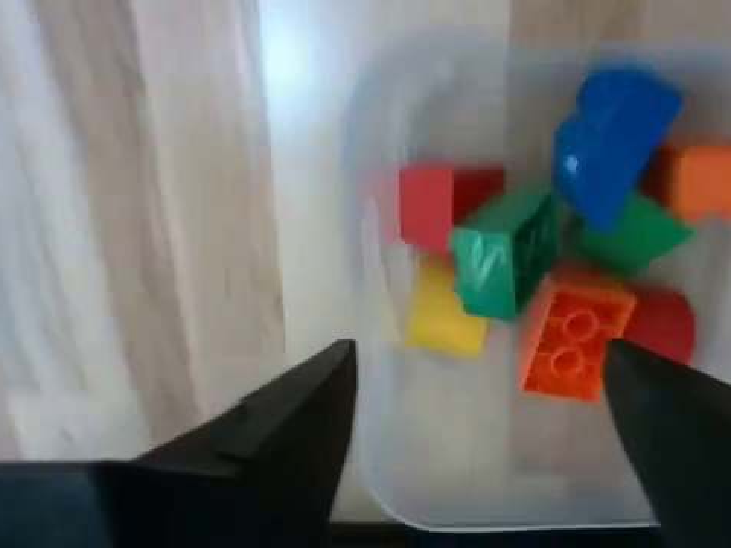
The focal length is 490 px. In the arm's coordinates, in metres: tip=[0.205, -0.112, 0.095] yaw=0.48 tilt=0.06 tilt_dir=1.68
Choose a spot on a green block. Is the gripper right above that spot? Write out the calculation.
Green block: pixel (506, 238)
Where the gripper would land: (462, 291)
Gap right in the picture ~ 0.012 m
Gap up in the picture ~ 0.019 m
Picture right, in the arm's axes = (cos(yaw), sin(yaw)) = (cos(0.48), sin(0.48)) = (0.887, 0.462)
Picture up, in the arm's axes = (-sin(yaw), cos(yaw)) = (-0.462, 0.887)
Move = gap right * picture right + gap up * picture up = 0.012 * (0.887, 0.462) + 0.019 * (-0.462, 0.887) = (0.002, 0.022) m
Target = tip + move = (0.205, -0.112) + (0.002, 0.022) = (0.207, -0.090) m
Length of the move = sqrt(0.002**2 + 0.022**2) = 0.022 m
Lined up (within 0.02 m)? 0.022 >= 0.02, so no
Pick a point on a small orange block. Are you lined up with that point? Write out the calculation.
Small orange block: pixel (584, 305)
Where the gripper would land: (462, 291)
Gap right in the picture ~ 0.046 m
Gap up in the picture ~ -0.011 m
Picture right, in the arm's axes = (cos(yaw), sin(yaw)) = (cos(0.48), sin(0.48)) = (0.887, 0.462)
Picture up, in the arm's axes = (-sin(yaw), cos(yaw)) = (-0.462, 0.887)
Move = gap right * picture right + gap up * picture up = 0.046 * (0.887, 0.462) + (-0.011) * (-0.462, 0.887) = (0.046, 0.011) m
Target = tip + move = (0.205, -0.112) + (0.046, 0.011) = (0.251, -0.101) m
Length of the move = sqrt(0.046**2 + 0.011**2) = 0.047 m
Lined up (within 0.02 m)? 0.047 >= 0.02, so no
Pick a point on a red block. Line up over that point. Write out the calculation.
Red block: pixel (661, 329)
Where the gripper would land: (462, 291)
Gap right in the picture ~ 0.078 m
Gap up in the picture ~ -0.024 m
Picture right, in the arm's axes = (cos(yaw), sin(yaw)) = (cos(0.48), sin(0.48)) = (0.887, 0.462)
Picture up, in the arm's axes = (-sin(yaw), cos(yaw)) = (-0.462, 0.887)
Move = gap right * picture right + gap up * picture up = 0.078 * (0.887, 0.462) + (-0.024) * (-0.462, 0.887) = (0.080, 0.015) m
Target = tip + move = (0.205, -0.112) + (0.080, 0.015) = (0.285, -0.097) m
Length of the move = sqrt(0.080**2 + 0.015**2) = 0.081 m
Lined up before the move (within 0.02 m)? 0.081 >= 0.02, so no
